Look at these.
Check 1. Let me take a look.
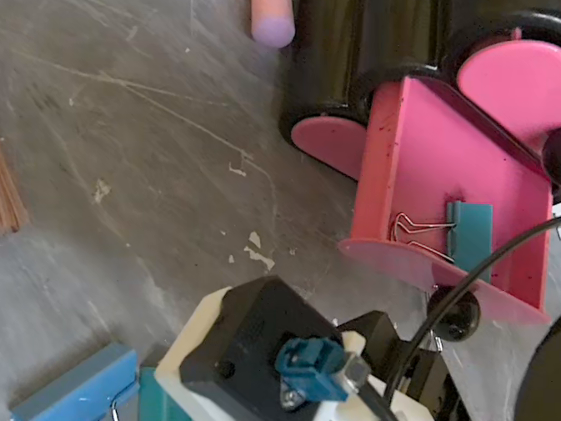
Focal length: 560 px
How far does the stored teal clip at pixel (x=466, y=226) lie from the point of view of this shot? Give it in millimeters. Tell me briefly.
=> Looks like 346 millimetres.
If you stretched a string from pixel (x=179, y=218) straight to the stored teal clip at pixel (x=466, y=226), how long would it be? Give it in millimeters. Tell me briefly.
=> Around 177 millimetres, point to point.
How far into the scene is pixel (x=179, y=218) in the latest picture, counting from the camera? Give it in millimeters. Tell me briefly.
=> Estimated at 302 millimetres.
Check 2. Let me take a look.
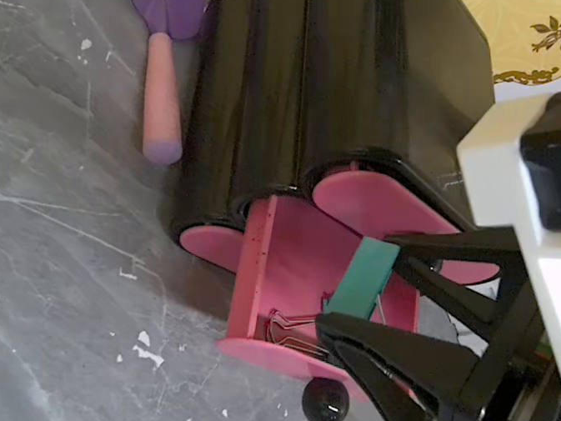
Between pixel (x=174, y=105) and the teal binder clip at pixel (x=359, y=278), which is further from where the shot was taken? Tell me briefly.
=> The more distant is pixel (x=174, y=105).
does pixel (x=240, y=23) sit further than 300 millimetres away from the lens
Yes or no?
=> Yes.
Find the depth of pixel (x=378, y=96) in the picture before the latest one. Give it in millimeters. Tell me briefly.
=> 299 millimetres, roughly.
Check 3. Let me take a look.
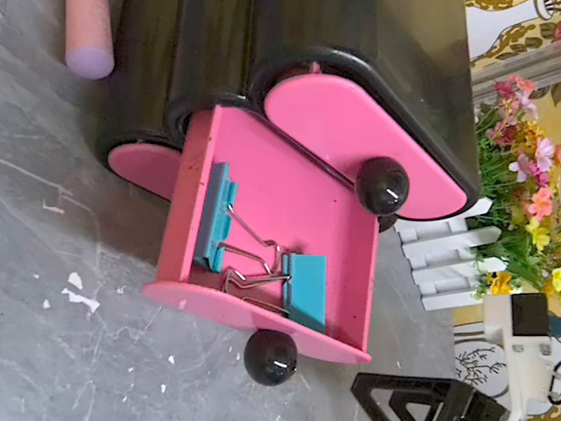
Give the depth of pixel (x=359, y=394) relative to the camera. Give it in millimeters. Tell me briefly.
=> Depth: 392 millimetres.
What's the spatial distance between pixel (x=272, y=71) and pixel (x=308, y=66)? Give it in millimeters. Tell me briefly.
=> It comes to 17 millimetres.
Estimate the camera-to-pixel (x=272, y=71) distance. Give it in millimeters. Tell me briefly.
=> 262 millimetres from the camera.
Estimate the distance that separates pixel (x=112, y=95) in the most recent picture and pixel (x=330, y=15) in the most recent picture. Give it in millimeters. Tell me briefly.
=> Somewhere around 144 millimetres.
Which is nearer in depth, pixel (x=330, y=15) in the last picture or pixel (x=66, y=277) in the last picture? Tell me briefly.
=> pixel (x=330, y=15) in the last picture
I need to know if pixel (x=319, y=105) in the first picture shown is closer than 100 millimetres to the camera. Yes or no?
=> No.
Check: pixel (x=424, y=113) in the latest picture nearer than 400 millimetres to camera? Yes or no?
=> Yes.
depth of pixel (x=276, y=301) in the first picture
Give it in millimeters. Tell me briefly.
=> Estimated at 150 millimetres.
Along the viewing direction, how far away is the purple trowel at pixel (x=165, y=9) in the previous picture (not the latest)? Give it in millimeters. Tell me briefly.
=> Looks like 442 millimetres.
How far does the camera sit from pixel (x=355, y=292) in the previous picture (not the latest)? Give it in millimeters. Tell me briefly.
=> Approximately 249 millimetres.
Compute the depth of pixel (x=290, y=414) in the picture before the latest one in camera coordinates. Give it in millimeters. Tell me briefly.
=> It's 441 millimetres away.
